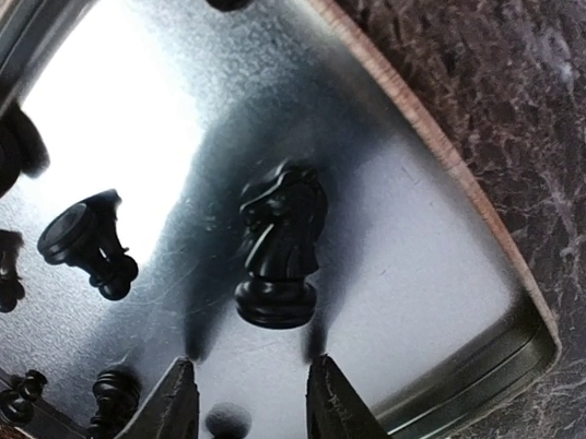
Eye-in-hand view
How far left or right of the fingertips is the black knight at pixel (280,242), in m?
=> It's 0.005 m to the right.
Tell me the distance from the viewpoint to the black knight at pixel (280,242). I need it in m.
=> Estimated at 0.074 m.
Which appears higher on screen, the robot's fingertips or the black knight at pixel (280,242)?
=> In the picture, the black knight at pixel (280,242) appears higher than the robot's fingertips.
